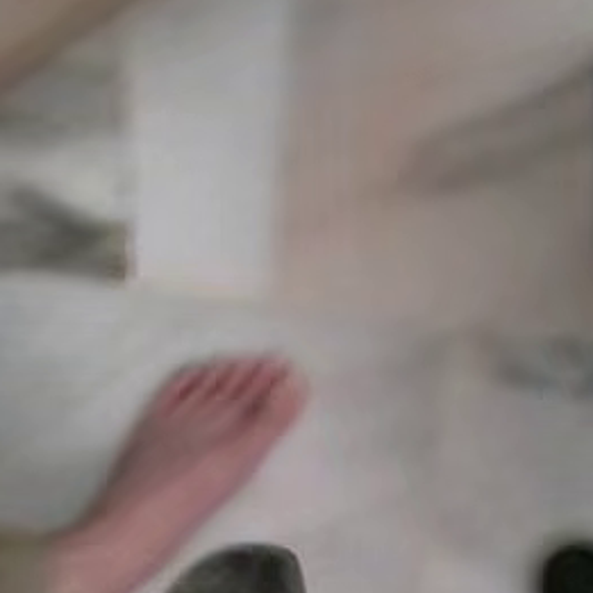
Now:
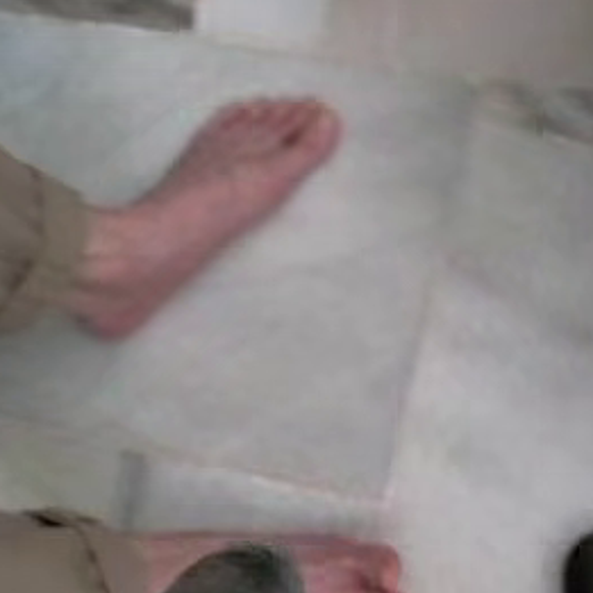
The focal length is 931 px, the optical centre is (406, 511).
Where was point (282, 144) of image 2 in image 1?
[245, 417]
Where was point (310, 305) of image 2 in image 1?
hidden
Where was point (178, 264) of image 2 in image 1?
[151, 563]
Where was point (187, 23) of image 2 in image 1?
[123, 271]
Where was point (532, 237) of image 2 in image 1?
[518, 498]
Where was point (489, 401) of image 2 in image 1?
out of view
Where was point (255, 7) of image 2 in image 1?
[195, 255]
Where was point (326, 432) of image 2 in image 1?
out of view
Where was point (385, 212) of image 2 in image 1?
[360, 477]
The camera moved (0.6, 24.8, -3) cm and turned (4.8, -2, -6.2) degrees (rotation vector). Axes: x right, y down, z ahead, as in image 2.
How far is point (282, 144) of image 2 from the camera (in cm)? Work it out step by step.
In image 1: (245, 417)
Lens distortion: small
Without the rotation = (245, 417) rotated by (-4.8, 2, 6.2) degrees = (286, 481)
Shift in y = 481 - 144 = 337 px
Pixels from centre = 481 - 511 = -30 px
Depth = (focal length * move down - pixels from centre * move ahead) / shift = (931 * 24.8 - (-30) * (-3)) / 337 = (23088.8 - 90) / 337 = 22998.8 / 337 = 68.2 cm
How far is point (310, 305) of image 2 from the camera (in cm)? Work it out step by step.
In image 1: hidden, so can't triangulate
Depth ~ 68.7 cm
